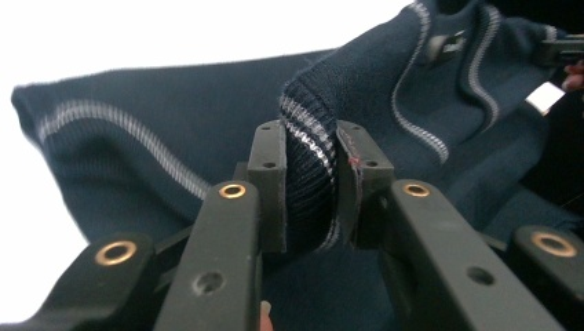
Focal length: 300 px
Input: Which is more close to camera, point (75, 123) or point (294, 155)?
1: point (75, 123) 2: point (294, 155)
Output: 2
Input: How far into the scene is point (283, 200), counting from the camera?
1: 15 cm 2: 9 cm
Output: 2
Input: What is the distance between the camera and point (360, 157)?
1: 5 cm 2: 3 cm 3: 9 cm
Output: 3
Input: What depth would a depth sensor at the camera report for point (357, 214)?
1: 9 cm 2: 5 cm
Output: 1
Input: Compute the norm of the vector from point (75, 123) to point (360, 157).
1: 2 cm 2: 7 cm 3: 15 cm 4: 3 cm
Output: 3
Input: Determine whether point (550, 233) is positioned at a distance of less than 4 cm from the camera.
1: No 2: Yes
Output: 1
